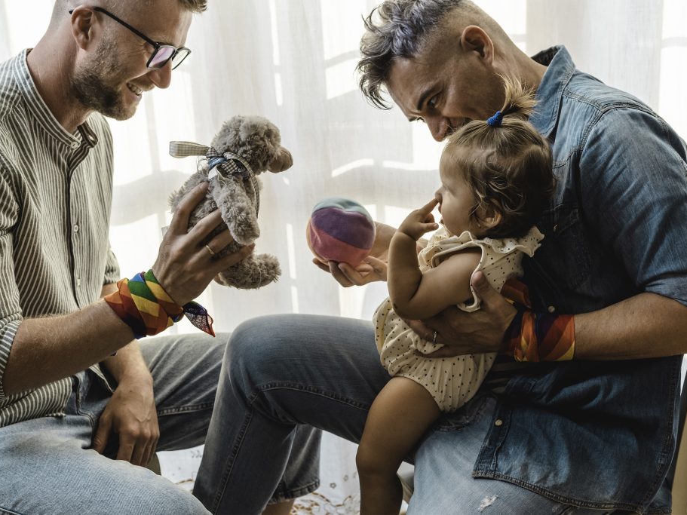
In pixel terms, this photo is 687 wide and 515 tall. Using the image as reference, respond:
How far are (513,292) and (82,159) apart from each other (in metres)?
0.91

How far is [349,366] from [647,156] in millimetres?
628

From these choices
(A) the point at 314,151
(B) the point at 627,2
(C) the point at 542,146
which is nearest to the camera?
(C) the point at 542,146

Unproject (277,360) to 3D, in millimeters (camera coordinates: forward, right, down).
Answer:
(1308, -124, 193)

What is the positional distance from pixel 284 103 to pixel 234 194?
721mm

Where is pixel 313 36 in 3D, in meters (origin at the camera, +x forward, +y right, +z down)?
(1.71, -0.07, -0.54)

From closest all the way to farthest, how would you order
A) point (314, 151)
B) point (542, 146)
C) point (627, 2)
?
1. point (542, 146)
2. point (627, 2)
3. point (314, 151)

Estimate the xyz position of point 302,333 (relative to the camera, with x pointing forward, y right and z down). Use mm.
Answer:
(1350, -80, 147)

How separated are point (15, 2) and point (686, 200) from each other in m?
1.71

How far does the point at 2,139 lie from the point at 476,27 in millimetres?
862

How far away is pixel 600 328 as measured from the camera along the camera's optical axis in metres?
1.09

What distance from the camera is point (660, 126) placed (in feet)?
3.53

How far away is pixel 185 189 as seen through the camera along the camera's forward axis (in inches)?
48.2

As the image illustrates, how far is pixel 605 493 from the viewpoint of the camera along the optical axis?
1080 mm

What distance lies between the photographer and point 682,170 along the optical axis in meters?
1.04

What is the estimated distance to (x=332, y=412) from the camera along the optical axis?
1.31 meters

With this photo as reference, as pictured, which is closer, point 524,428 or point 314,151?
point 524,428

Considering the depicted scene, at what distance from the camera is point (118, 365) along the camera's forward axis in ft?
4.95

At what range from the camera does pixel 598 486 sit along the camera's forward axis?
3.55 feet

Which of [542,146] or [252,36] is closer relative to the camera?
[542,146]

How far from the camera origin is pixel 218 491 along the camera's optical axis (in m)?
1.34

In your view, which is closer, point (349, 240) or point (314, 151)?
point (349, 240)

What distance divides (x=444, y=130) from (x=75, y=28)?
72 centimetres
